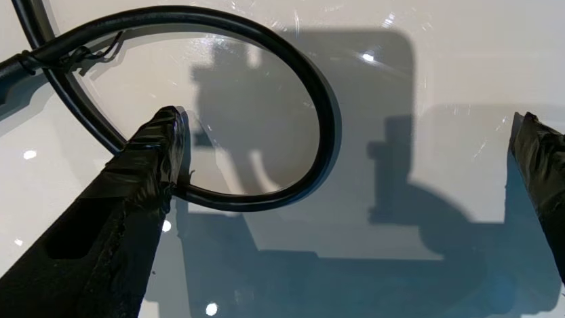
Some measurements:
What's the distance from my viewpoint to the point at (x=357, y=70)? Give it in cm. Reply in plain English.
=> The point at (x=357, y=70) is at a depth of 12.6 cm.
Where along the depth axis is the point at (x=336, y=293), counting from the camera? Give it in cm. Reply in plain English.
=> Relative to the camera, the point at (x=336, y=293) sits at a depth of 13.6 cm.
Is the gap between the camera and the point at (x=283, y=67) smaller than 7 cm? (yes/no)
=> No.
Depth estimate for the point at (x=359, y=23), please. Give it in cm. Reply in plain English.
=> The camera sees the point at (x=359, y=23) at a depth of 12.4 cm.
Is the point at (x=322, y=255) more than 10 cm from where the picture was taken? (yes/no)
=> Yes.
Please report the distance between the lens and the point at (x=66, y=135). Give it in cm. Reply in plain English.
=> From the lens, the point at (x=66, y=135) is about 13.7 cm away.
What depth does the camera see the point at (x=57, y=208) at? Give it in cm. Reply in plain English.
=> The distance from the camera to the point at (x=57, y=208) is 14.0 cm.
